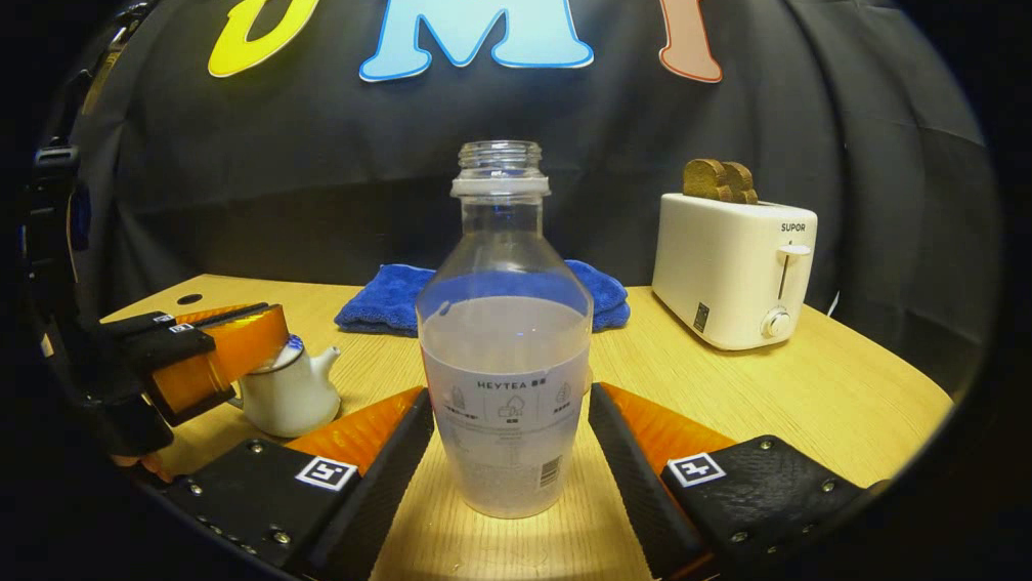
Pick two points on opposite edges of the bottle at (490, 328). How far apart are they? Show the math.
Real size ≈ 5.5 cm
Edge pixels: (418, 328), (591, 328)
Size in the image = 591 − 418 = 173 px
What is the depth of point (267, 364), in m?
0.147
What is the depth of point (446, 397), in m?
0.097
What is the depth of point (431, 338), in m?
0.097
